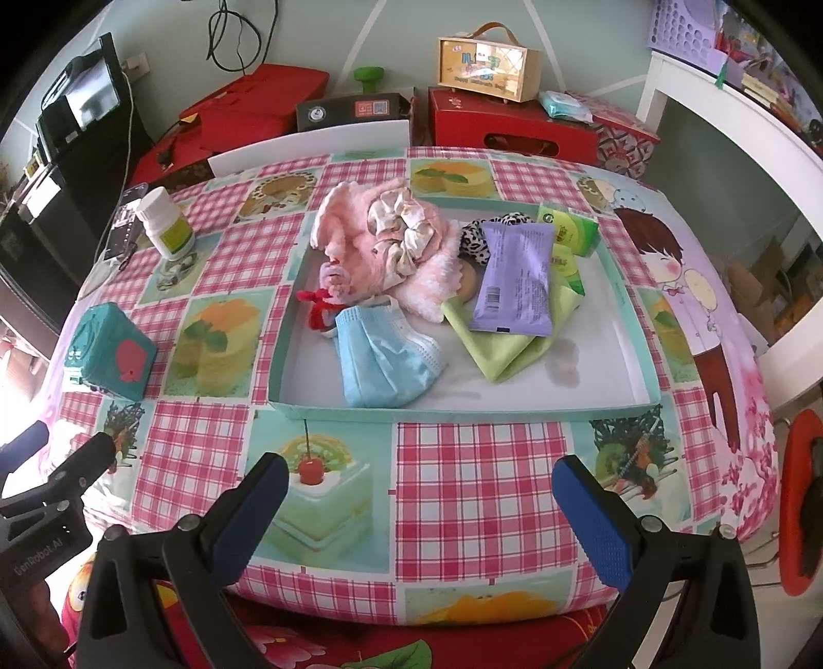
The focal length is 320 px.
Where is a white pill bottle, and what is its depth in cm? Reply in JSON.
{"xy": [165, 222], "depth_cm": 27.6}
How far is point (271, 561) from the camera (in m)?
0.170
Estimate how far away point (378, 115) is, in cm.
41.6
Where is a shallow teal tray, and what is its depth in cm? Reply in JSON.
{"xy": [463, 416], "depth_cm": 20.8}
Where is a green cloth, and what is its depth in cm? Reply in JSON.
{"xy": [494, 345], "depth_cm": 22.6}
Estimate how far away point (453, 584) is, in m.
0.165
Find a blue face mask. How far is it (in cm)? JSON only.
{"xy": [386, 361], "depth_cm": 21.9}
